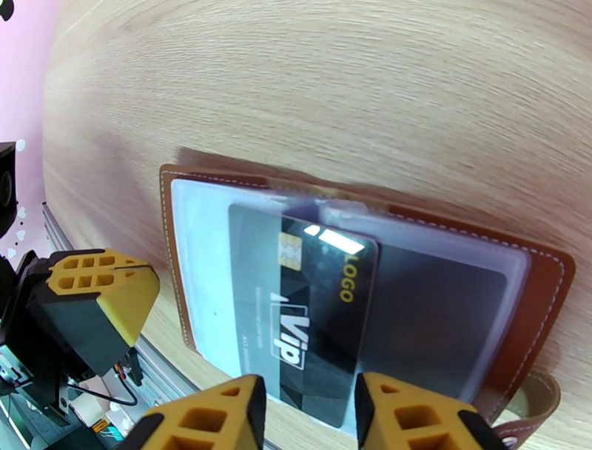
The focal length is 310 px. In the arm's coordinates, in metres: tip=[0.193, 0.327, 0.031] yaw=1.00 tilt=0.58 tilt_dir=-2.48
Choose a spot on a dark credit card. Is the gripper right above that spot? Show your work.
Dark credit card: at (303, 275)
Going straight down, the gripper lands at: (335, 364)
Gap right in the picture ≈ -0.012 m
Gap up in the picture ≈ 0.032 m
Picture right, in the arm's axes = (cos(yaw), sin(yaw)) = (cos(1.00), sin(1.00)) = (0.540, 0.841)
Picture up, in the arm's axes = (-sin(yaw), cos(yaw)) = (-0.841, 0.540)
Move = gap right · picture right + gap up · picture up = -0.012 · (0.540, 0.841) + 0.032 · (-0.841, 0.540) = (-0.033, 0.007) m
New position = tip + move = (0.193, 0.327) + (-0.033, 0.007) = (0.160, 0.334) m
Distance to move = √((-0.033)² + 0.007²) = 0.034 m
Lined up (within 0.02 m)? 0.034 ≥ 0.02, so no
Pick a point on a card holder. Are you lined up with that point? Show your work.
Card holder: at (539, 269)
Going straight down, the gripper lands at: (335, 364)
Gap right in the picture ≈ 0.057 m
Gap up in the picture ≈ 0.045 m
Picture right, in the arm's axes = (cos(yaw), sin(yaw)) = (cos(1.00), sin(1.00)) = (0.540, 0.841)
Picture up, in the arm's axes = (-sin(yaw), cos(yaw)) = (-0.841, 0.540)
Move = gap right · picture right + gap up · picture up = 0.057 · (0.540, 0.841) + 0.045 · (-0.841, 0.540) = (-0.007, 0.072) m
New position = tip + move = (0.193, 0.327) + (-0.007, 0.072) = (0.186, 0.399) m
Distance to move = √((-0.007)² + 0.072²) = 0.072 m
Lined up (within 0.02 m)? 0.072 ≥ 0.02, so no
